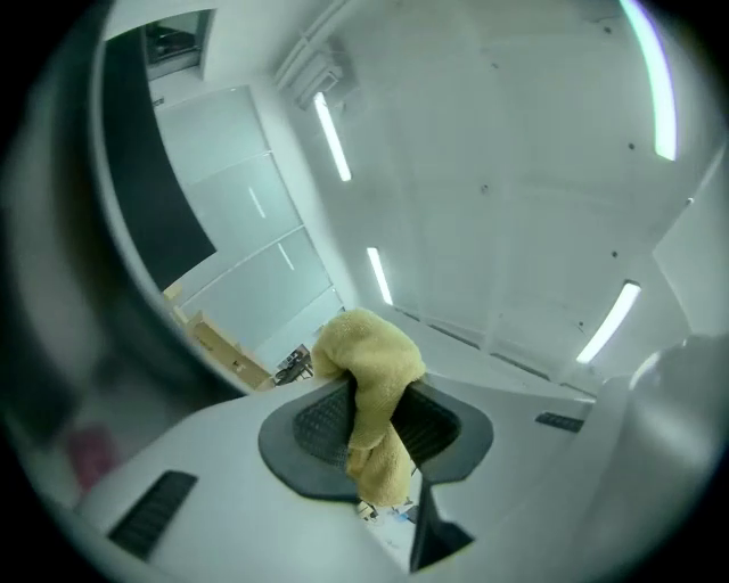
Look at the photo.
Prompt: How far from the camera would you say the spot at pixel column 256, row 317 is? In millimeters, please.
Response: 2309 millimeters

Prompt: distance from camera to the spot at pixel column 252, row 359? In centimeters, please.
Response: 195 centimeters

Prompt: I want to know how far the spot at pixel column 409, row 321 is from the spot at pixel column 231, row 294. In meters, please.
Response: 3.72 meters

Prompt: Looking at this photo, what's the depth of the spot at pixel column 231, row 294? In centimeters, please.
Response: 200 centimeters

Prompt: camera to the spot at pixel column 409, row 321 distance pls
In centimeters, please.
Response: 418 centimeters

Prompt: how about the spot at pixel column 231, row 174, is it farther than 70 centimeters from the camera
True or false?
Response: true

